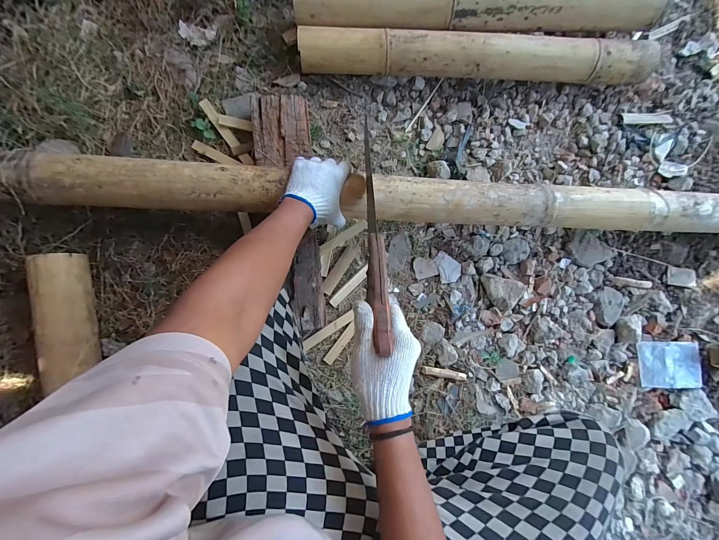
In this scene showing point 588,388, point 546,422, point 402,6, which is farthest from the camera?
point 588,388

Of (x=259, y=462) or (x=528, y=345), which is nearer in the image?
(x=259, y=462)

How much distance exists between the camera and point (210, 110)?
663mm

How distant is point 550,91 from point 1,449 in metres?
1.02

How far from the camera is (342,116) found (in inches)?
28.79

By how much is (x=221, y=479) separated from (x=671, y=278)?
101.0 cm

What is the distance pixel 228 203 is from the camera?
0.57 meters

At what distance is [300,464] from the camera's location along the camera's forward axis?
387 millimetres

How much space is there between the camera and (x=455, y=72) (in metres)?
0.69

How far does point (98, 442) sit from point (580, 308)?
2.883ft

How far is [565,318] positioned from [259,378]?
705 mm

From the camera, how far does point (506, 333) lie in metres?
0.73

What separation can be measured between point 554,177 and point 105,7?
111.2 cm

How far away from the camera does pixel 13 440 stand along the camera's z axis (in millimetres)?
140

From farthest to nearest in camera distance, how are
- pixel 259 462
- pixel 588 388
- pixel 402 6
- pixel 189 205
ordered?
pixel 588 388 → pixel 402 6 → pixel 189 205 → pixel 259 462

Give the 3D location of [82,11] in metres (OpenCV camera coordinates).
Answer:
(-0.614, -0.573, 0.694)

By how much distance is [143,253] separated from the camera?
628mm

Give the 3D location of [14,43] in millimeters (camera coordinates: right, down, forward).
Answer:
(-735, -480, 665)

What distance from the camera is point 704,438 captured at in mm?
728

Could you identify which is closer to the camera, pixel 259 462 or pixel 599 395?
pixel 259 462

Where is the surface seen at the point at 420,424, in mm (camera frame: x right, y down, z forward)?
(135, 343, 694)

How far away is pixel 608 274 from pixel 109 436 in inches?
36.48
